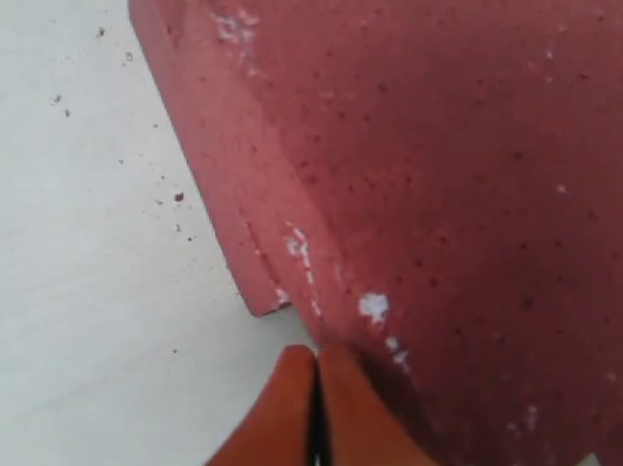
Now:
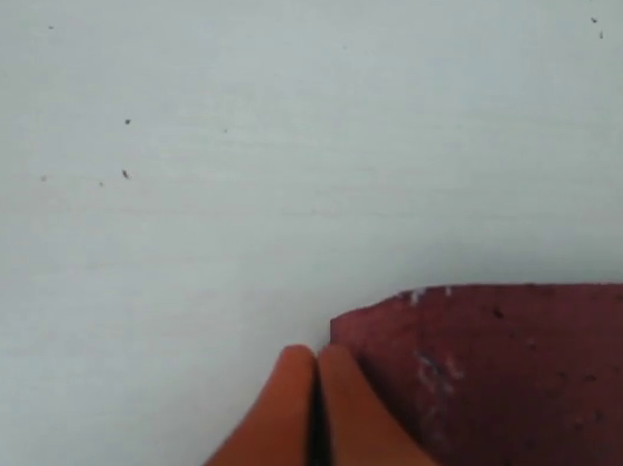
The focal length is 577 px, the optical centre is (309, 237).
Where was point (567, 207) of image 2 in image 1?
[57, 319]
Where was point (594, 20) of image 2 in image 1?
[63, 115]
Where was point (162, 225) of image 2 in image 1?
out of view
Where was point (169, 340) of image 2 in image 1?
out of view
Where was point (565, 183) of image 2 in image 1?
[53, 296]
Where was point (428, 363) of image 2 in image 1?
moved
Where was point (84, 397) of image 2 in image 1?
out of view
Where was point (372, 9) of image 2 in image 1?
out of view
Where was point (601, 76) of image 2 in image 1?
[79, 172]
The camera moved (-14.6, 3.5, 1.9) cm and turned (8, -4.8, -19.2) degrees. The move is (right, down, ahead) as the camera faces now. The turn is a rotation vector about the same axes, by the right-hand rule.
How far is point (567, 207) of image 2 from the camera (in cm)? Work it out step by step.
In image 1: (57, 319)
Lens distortion: small
Without the rotation = (57, 319) rotated by (-8, 4.8, 19.2) degrees = (82, 318)
Parallax in x = 82 - 567 = -485 px
Pixels from centre = 82 - 309 = -227 px
Depth = (focal length * move right - pixels from centre * move ahead) / parallax = (577 * (-14.6) - (-227) * 1.9) / (-485) = (-8424.2 - (-431.3)) / (-485) = -7992.9 / (-485) = 16.5 cm
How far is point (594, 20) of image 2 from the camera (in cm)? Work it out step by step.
In image 1: (63, 115)
Lens distortion: small
Without the rotation = (63, 115) rotated by (-8, 4.8, 19.2) degrees = (161, 136)
Parallax in x = 161 - 594 = -433 px
Pixels from centre = 161 - 309 = -148 px
Depth = (focal length * move right - pixels from centre * move ahead) / parallax = (577 * (-14.6) - (-148) * 1.9) / (-433) = (-8424.2 - (-281.2)) / (-433) = -8143 / (-433) = 18.8 cm
